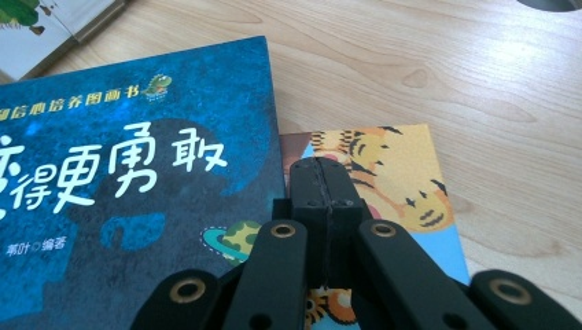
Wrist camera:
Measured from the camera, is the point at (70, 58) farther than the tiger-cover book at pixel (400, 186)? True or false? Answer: True
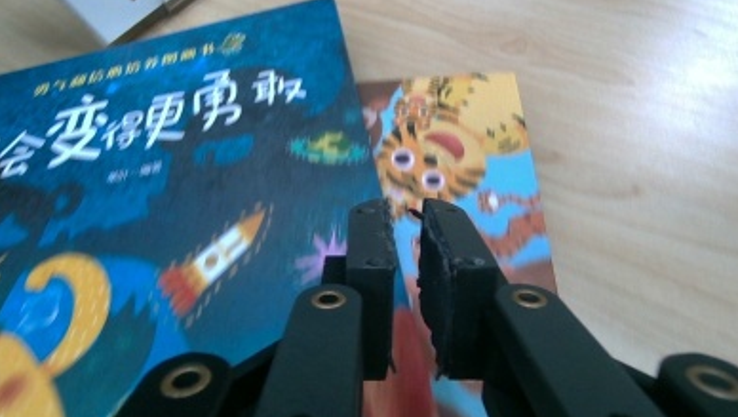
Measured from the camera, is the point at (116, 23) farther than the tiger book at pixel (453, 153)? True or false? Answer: True
